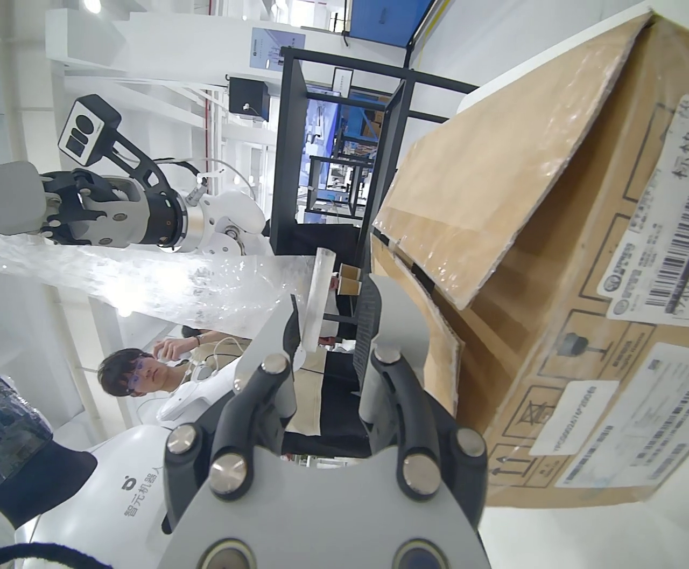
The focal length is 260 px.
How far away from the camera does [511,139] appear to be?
0.403ft

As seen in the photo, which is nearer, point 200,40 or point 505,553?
point 505,553

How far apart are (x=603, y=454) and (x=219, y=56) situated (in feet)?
14.015

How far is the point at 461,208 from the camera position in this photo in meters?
0.149

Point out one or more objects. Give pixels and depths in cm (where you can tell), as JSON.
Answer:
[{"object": "white barcode label", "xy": [653, 254]}, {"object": "cardboard box", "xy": [539, 258], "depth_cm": 10.9}]

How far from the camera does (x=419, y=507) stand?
56 millimetres

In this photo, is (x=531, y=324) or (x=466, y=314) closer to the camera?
(x=531, y=324)

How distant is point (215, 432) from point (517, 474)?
0.166m

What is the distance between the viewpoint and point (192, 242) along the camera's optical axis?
29.9 centimetres

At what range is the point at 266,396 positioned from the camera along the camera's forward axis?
7.5 cm

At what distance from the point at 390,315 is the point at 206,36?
4.317 metres

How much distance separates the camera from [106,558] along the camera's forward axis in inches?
11.60

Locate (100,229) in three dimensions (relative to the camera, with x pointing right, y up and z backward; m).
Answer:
(-0.212, 0.054, -0.226)

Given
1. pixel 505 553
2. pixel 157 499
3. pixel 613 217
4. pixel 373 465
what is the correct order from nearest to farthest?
pixel 373 465, pixel 613 217, pixel 505 553, pixel 157 499

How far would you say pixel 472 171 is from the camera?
0.499ft

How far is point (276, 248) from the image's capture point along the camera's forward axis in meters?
0.860

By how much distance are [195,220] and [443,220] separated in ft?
0.869

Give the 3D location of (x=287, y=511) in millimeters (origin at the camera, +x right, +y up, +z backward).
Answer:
(-10, -47, -54)
